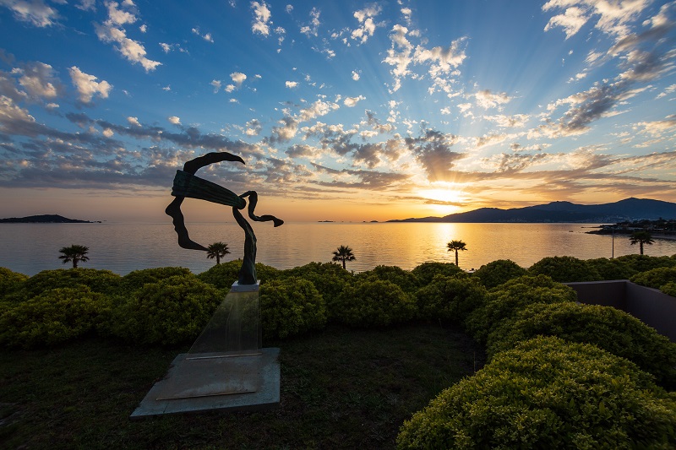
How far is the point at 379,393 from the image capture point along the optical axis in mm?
5555

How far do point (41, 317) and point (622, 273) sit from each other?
65.7 ft

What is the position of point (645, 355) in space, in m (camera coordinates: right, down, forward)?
(5.01, 2.14, 4.74)

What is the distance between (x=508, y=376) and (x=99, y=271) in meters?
14.2

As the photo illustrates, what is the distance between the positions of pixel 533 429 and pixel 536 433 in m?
0.04

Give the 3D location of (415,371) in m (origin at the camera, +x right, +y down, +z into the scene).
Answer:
(1.68, 3.20, 6.33)

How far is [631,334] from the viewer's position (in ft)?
16.8

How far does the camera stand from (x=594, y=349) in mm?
4328

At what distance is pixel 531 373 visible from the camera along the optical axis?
377 cm

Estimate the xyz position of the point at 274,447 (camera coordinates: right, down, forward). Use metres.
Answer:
(-0.92, 3.22, 4.21)

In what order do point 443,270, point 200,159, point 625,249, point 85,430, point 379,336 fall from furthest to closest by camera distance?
1. point 625,249
2. point 443,270
3. point 379,336
4. point 200,159
5. point 85,430

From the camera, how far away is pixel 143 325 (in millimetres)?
7414

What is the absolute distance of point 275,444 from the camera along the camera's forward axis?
4270 mm

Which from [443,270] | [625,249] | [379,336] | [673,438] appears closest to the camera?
[673,438]

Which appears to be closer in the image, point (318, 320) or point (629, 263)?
point (318, 320)

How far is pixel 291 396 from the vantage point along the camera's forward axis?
5.47 meters

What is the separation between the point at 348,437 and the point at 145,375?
4568 mm

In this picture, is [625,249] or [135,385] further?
[625,249]

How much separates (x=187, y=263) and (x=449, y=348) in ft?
181

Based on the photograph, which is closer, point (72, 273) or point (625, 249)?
point (72, 273)

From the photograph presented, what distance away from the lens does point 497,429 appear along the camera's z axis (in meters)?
2.81

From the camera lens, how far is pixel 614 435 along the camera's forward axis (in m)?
2.45

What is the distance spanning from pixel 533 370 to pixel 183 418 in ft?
17.6
